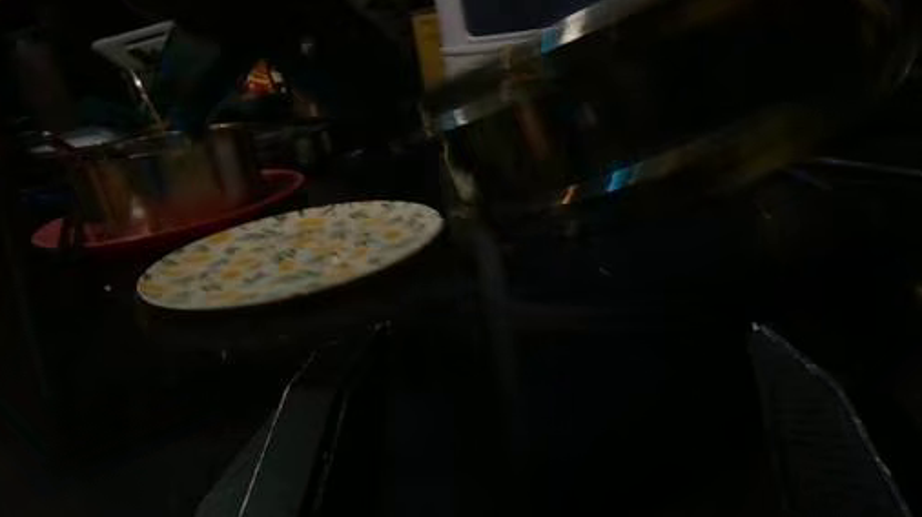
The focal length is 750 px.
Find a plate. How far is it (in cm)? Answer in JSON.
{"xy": [307, 252], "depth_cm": 43.3}
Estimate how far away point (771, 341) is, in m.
0.100
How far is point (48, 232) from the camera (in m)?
0.538
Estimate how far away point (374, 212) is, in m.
0.485
